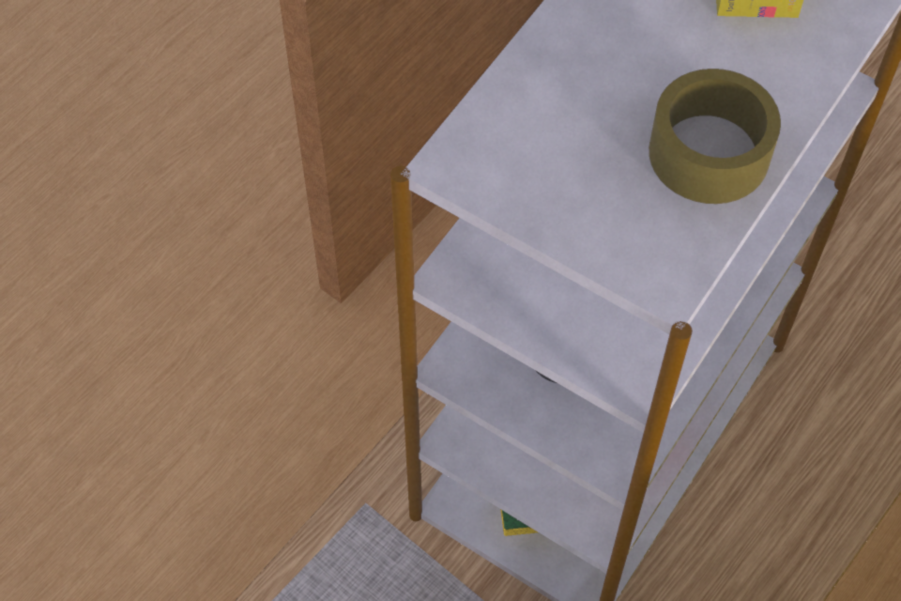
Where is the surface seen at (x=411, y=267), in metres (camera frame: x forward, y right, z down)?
(1.332, -0.034, -0.029)

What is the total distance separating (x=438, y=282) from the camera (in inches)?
54.07

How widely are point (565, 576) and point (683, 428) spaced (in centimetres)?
36.6

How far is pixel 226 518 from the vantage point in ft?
9.178

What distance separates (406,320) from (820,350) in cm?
75.4

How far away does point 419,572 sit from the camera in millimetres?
1806

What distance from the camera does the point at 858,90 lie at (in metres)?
1.483

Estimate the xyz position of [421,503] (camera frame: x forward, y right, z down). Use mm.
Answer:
(1806, -34, 241)

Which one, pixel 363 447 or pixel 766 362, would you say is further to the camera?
pixel 363 447

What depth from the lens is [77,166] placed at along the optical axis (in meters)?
3.189

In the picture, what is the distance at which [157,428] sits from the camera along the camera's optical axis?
2888 millimetres

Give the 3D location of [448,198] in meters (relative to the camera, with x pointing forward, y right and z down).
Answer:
(1.206, -0.002, -0.081)

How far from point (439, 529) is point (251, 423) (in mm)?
1125

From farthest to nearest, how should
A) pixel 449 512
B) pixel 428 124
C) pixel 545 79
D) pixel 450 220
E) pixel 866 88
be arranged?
pixel 450 220
pixel 428 124
pixel 449 512
pixel 866 88
pixel 545 79

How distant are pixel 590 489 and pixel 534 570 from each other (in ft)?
1.137

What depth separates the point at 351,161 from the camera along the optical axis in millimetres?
2686

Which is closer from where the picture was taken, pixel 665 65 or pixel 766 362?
pixel 665 65

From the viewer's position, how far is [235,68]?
3320 mm

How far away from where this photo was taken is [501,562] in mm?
1798

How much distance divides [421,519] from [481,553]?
3.34 inches

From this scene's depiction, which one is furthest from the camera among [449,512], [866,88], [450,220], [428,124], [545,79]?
[450,220]

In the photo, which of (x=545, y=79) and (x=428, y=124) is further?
(x=428, y=124)

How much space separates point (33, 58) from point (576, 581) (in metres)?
2.061
